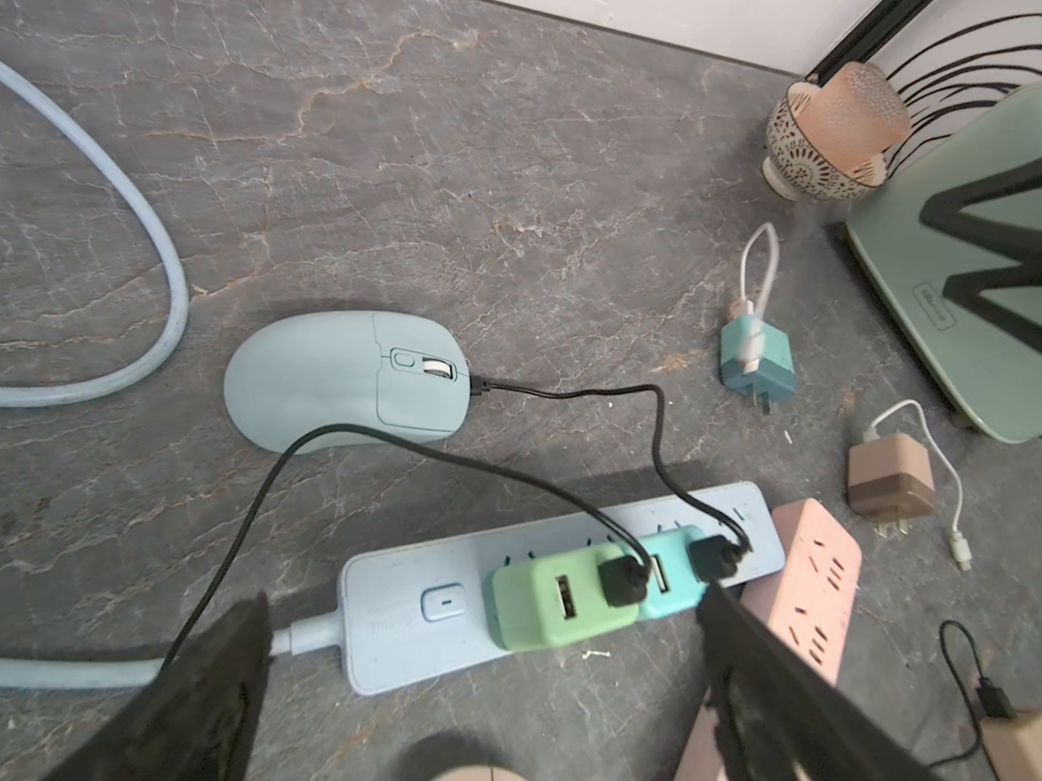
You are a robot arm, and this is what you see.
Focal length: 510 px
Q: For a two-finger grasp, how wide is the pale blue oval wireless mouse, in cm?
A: around 4.7cm
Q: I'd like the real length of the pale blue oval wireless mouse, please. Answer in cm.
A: around 11.0cm
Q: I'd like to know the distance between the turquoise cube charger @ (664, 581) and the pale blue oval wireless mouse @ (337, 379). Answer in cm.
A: around 14.7cm
